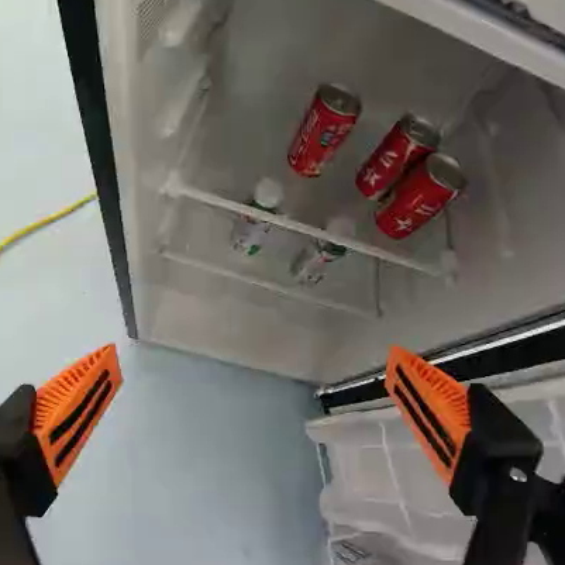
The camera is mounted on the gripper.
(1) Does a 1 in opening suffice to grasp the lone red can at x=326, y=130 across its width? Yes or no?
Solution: no
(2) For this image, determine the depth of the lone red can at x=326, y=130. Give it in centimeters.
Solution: The camera is 39.2 cm from the lone red can at x=326, y=130.
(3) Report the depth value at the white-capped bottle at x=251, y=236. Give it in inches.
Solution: Estimated at 21.4 in.
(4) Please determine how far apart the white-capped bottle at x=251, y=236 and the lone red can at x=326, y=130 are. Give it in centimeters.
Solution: Approximately 20.3 cm.
